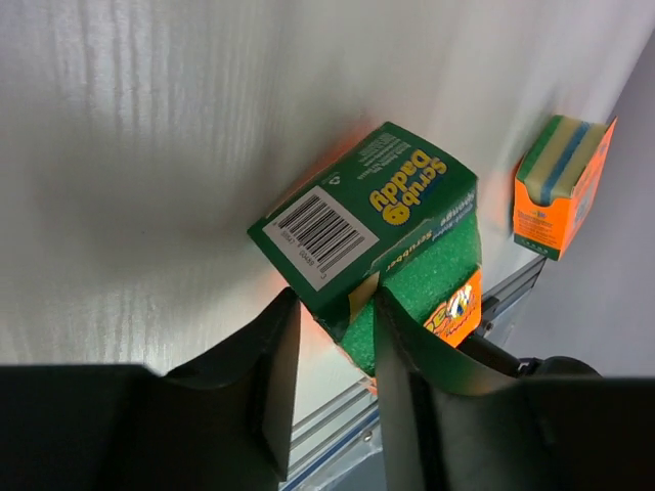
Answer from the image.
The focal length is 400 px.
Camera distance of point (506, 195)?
approximately 33.6cm
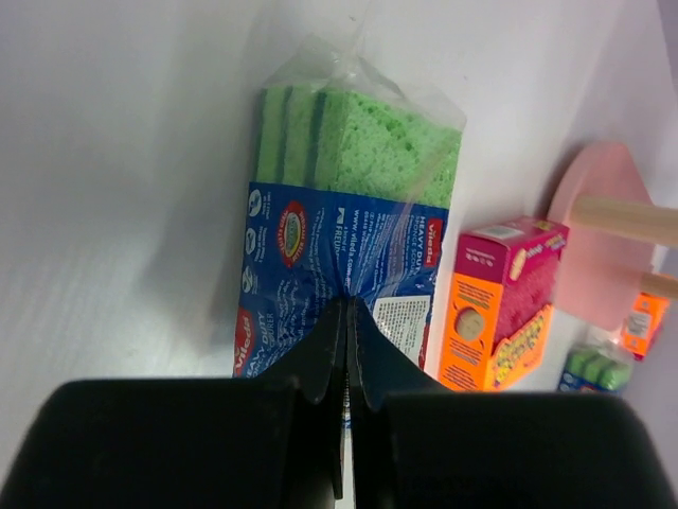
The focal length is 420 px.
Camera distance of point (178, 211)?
approximately 16.9cm
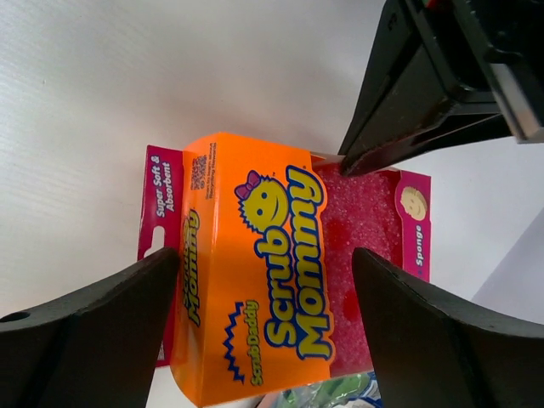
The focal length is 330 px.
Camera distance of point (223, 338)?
approximately 12.3cm
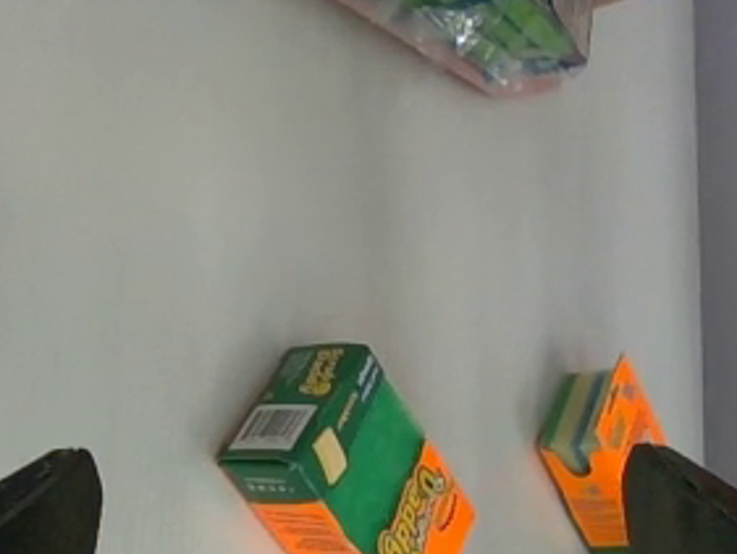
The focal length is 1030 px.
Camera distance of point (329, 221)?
approximately 50.6cm
